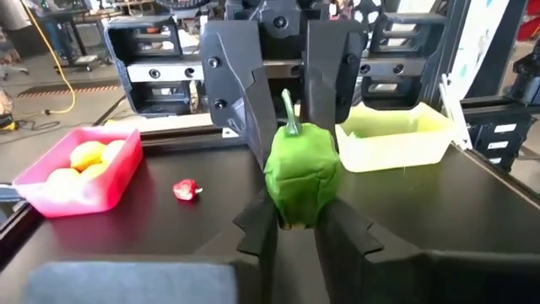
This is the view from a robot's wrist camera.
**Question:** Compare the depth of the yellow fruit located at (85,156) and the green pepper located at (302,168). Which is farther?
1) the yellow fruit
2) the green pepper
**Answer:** 1

